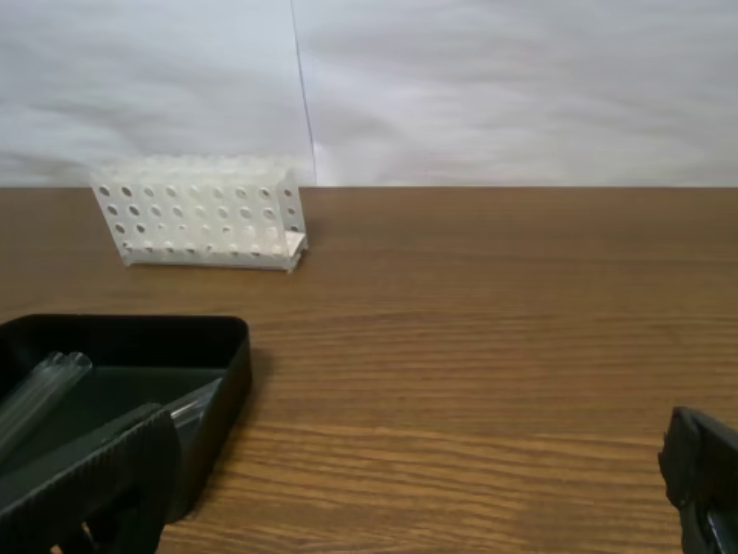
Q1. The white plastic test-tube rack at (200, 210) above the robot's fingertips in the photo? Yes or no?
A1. yes

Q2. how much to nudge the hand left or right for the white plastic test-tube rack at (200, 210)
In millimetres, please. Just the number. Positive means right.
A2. -209

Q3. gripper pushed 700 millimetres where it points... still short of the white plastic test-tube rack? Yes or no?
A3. no

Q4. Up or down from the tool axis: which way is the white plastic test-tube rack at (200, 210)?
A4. down

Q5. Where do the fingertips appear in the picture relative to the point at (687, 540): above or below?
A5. above

